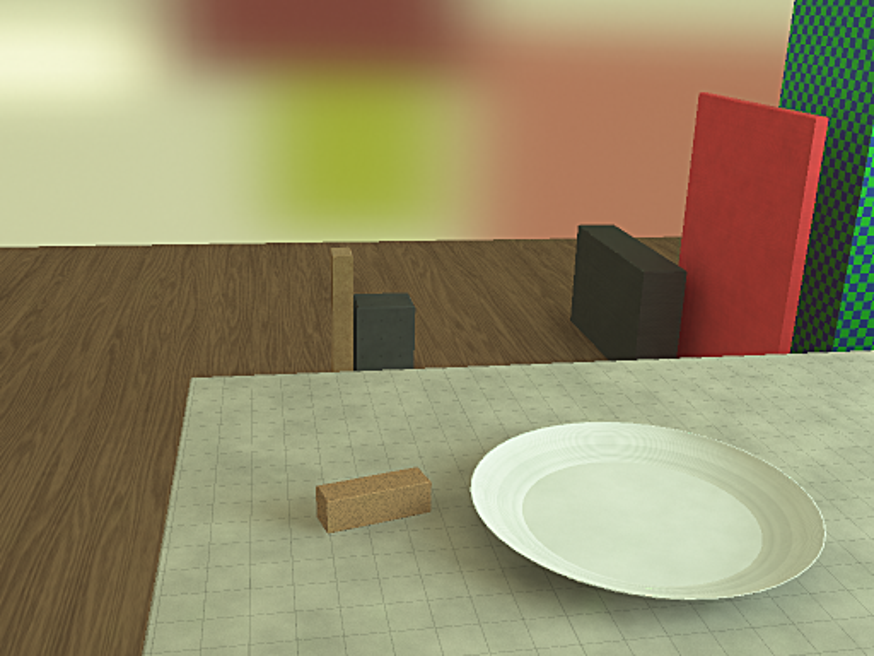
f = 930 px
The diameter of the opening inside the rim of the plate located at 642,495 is 267 millimeters.
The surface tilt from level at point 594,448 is 21°.
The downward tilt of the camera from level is 19°.
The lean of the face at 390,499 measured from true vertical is 1°.
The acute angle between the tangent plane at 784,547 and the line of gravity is 69°.
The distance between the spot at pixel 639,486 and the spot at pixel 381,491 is 223 millimeters.
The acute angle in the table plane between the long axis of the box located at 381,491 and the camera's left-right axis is 25°.
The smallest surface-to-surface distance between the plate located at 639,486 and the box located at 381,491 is 31 millimeters.
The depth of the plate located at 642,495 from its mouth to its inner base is 19 millimeters.
